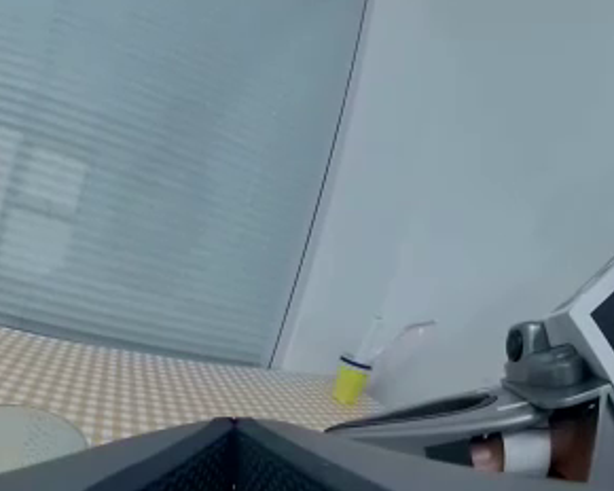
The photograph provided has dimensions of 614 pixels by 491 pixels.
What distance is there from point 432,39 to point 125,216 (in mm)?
815

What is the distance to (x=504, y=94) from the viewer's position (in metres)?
0.612

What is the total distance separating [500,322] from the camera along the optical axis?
1.789 feet

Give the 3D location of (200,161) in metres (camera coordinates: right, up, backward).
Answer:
(-0.203, 0.167, -0.591)

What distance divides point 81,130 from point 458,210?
72.7 centimetres

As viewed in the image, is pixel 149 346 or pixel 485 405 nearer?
pixel 485 405

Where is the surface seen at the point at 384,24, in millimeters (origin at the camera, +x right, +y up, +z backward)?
(231, 596, -801)

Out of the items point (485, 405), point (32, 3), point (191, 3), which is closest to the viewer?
point (485, 405)

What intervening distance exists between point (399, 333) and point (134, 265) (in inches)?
21.25

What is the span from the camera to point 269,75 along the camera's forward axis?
26.20 inches

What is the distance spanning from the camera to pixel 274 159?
68.0 cm

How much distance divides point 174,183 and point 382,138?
0.478 meters

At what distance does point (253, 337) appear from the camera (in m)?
0.676

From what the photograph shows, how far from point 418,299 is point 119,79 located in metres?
0.715

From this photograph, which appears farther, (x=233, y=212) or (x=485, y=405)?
(x=233, y=212)

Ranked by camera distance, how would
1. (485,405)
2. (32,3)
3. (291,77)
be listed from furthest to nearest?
(291,77) > (32,3) > (485,405)

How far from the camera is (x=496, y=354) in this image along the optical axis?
0.536 metres

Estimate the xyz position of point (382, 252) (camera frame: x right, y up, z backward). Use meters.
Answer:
(0.161, -0.015, -0.697)

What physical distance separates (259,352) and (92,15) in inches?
30.96

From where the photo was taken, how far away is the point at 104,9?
1.524ft

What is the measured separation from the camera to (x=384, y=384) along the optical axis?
641mm

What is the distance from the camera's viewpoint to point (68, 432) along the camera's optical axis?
5.04 inches

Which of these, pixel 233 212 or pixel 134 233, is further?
pixel 233 212
